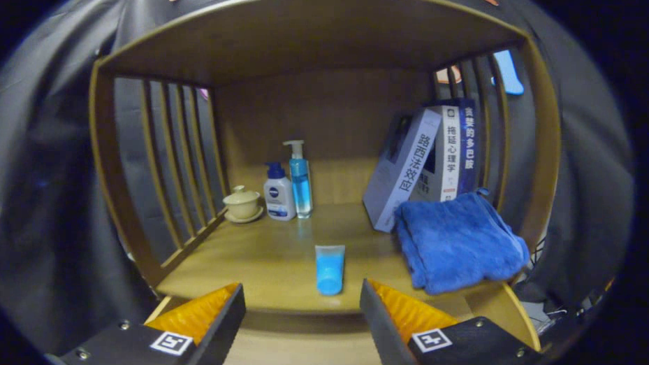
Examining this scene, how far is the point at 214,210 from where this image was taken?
476 millimetres

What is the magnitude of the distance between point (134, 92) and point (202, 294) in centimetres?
65.0

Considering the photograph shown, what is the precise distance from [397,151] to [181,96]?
0.448 meters

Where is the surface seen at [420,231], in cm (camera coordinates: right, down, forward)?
(13.0, 7.2, 28.1)

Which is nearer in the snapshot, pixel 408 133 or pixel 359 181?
pixel 408 133

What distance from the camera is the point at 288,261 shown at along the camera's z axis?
1.092 feet

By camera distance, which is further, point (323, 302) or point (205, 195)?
point (205, 195)

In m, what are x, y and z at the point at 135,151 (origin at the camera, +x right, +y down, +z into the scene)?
(-0.529, -0.116, 0.479)

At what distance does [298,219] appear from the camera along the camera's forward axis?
49.2 cm

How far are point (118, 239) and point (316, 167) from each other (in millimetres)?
678

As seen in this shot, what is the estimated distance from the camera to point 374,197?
47.5cm

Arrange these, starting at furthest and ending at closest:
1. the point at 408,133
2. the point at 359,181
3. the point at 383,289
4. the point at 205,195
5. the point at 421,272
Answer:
the point at 359,181 → the point at 205,195 → the point at 408,133 → the point at 421,272 → the point at 383,289

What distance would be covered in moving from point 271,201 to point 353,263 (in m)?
0.247

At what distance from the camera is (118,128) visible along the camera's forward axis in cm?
44.6

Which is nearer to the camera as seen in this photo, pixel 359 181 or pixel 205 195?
pixel 205 195

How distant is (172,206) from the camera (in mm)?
361

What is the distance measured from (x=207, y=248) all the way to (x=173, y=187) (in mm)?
148

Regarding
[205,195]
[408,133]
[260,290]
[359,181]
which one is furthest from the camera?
[359,181]

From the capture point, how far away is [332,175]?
56.0 cm

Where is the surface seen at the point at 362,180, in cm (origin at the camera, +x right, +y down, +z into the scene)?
(9.4, -0.6, 56.2)

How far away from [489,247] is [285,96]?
526 millimetres

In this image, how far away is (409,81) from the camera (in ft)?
1.597

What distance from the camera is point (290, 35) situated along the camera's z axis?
0.269 m
